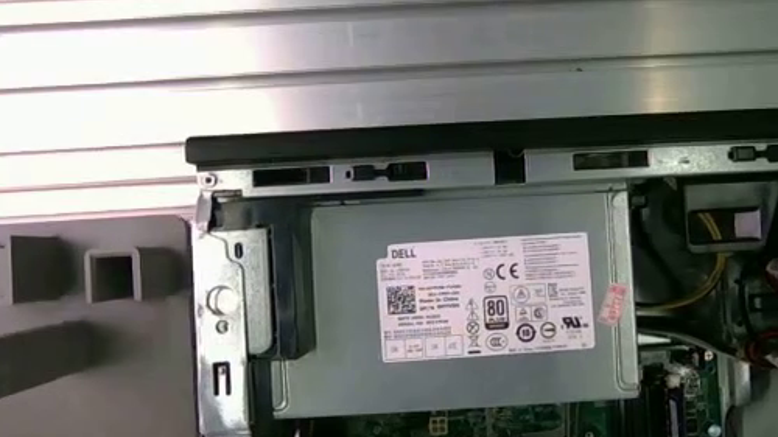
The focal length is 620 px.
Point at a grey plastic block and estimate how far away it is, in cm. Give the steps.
Pixel: (21, 271)
Opposite edges: (10, 237), (13, 303)
Size in pixels = √((13 − 10)² + (303 − 237)²) = 66 px
True size ≈ 3.7 cm
Distance from the camera = focal length × true size / size in pixels = 620 × 3.7 / 66 = 34.8 cm
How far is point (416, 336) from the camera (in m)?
0.224
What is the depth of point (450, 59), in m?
0.387
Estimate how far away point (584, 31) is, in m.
0.389
